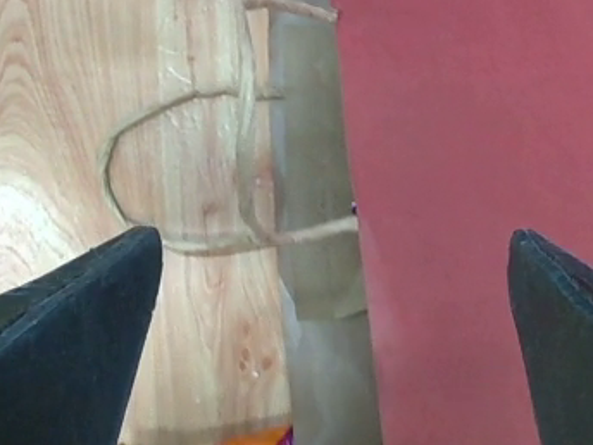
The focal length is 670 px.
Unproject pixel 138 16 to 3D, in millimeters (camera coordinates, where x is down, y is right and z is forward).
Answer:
(-104, -79, 336)

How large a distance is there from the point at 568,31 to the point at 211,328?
206 millimetres

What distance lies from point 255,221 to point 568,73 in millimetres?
163

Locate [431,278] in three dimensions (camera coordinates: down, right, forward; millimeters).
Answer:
(18, 44, 219)

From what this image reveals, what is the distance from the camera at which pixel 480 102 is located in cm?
23.6

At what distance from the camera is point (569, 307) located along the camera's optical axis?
0.10 meters

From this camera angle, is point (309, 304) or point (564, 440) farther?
point (309, 304)

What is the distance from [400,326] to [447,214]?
41 mm

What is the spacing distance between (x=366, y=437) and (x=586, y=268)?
0.22m

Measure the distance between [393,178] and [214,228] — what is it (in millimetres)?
132

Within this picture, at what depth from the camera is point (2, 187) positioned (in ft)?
1.04

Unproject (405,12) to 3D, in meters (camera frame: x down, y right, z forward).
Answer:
(-0.076, 0.040, 0.237)

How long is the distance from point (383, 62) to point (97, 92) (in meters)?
0.16

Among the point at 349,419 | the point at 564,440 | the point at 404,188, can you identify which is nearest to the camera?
the point at 564,440

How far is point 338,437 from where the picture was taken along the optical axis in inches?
12.15

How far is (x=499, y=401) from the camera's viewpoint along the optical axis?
0.711ft

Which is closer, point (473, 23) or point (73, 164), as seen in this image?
point (473, 23)

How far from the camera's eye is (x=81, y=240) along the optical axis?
0.32m

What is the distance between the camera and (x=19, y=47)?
325mm

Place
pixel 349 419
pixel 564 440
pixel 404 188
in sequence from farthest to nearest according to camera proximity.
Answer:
pixel 349 419, pixel 404 188, pixel 564 440

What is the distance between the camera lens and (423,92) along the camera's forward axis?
0.761ft

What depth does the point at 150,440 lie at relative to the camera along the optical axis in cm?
31.7

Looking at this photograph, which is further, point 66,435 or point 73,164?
point 73,164
